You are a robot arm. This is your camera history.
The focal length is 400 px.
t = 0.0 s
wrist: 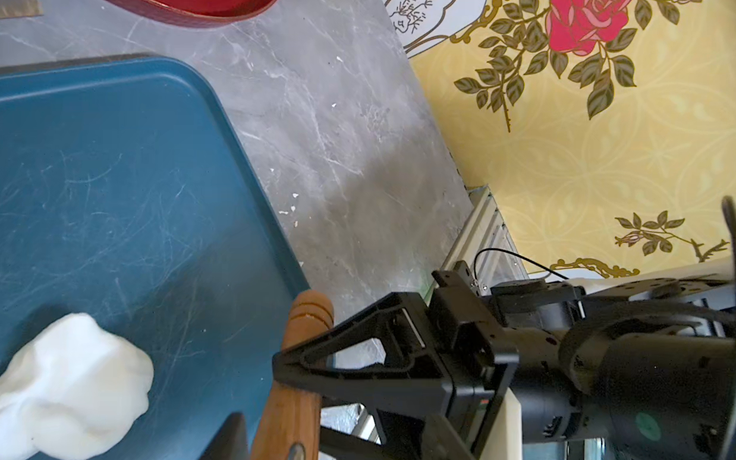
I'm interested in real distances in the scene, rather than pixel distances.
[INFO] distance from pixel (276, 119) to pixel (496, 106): 18 inches
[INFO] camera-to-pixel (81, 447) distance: 7 inches
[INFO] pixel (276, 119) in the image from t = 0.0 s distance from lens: 14 inches
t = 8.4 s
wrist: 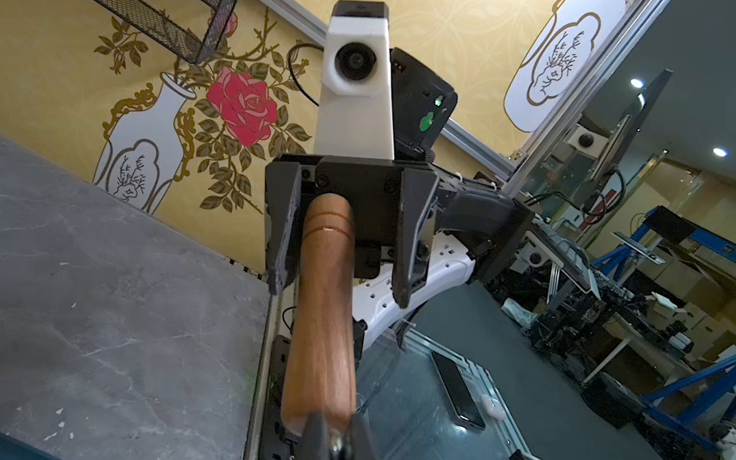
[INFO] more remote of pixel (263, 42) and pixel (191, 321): pixel (263, 42)
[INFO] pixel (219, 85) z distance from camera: 26 inches
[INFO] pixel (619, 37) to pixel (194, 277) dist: 32 inches
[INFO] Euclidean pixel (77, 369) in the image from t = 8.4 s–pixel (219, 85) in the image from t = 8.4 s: 18 inches
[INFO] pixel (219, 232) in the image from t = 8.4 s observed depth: 30 inches
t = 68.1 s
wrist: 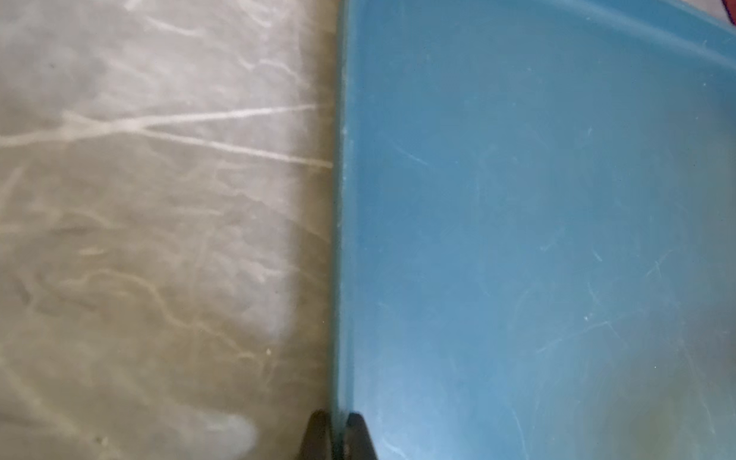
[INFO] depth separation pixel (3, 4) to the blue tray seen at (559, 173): 3 inches
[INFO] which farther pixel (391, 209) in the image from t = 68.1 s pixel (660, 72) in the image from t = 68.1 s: pixel (660, 72) in the image from t = 68.1 s
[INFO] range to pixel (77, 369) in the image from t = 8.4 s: 15 inches
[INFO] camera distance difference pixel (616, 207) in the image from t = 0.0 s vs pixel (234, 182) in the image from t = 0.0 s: 14 inches
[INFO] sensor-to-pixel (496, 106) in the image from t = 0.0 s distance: 27 inches
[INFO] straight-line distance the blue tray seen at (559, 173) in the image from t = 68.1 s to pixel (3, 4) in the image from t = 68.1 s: 6 inches
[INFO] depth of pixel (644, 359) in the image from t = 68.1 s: 6 inches
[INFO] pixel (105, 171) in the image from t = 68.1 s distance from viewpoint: 3 inches
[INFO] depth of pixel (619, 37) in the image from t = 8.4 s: 28 inches
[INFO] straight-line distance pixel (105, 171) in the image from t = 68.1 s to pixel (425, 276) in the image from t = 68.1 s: 3 inches
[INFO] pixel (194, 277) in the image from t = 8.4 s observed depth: 24 inches
